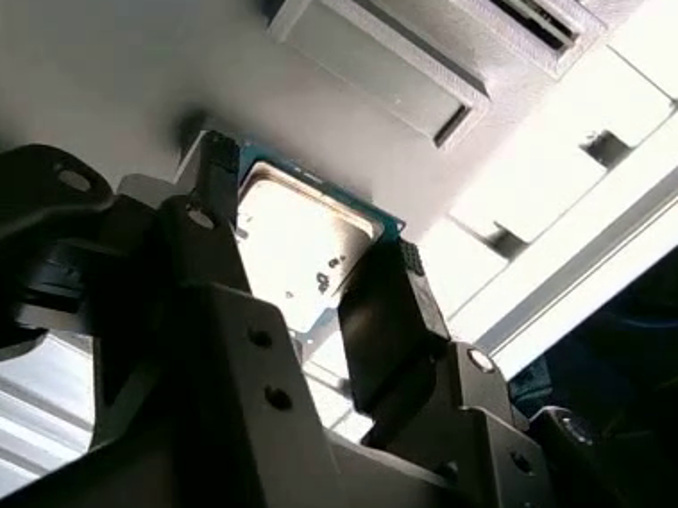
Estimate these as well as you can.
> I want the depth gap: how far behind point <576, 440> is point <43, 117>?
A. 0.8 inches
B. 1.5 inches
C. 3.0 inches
C
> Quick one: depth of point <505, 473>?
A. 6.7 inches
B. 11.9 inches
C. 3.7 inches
C
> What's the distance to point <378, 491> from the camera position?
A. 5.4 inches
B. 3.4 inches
B
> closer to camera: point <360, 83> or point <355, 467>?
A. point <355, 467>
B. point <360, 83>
A
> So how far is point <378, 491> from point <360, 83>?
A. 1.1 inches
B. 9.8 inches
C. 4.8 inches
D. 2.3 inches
C
